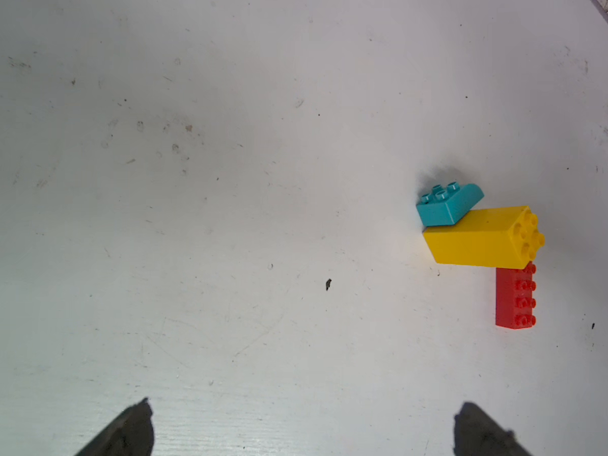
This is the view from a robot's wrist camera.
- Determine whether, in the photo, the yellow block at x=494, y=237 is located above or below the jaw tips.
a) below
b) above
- b
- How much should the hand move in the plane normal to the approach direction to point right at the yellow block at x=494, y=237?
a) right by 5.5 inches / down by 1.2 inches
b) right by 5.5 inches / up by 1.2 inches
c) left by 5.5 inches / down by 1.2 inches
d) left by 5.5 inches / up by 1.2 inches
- a
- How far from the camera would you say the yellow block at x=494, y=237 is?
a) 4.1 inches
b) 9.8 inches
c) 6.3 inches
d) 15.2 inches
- b
